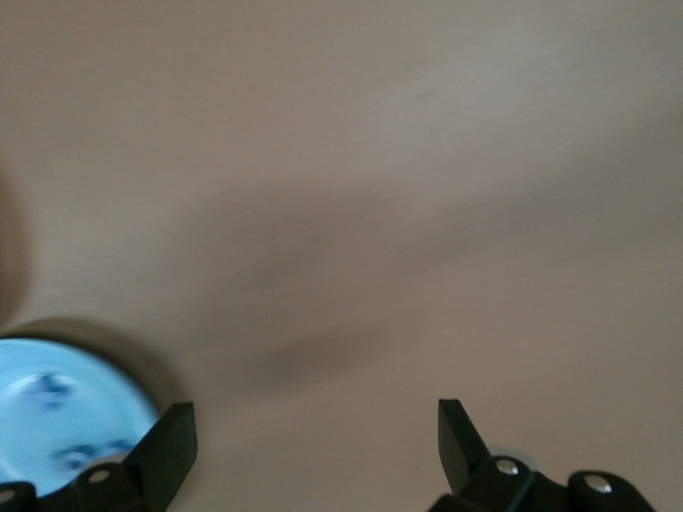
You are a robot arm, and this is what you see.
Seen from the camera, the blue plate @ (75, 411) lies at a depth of 12.5 inches.
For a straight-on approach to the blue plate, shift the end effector 7.8 inches left and 3.0 inches down.
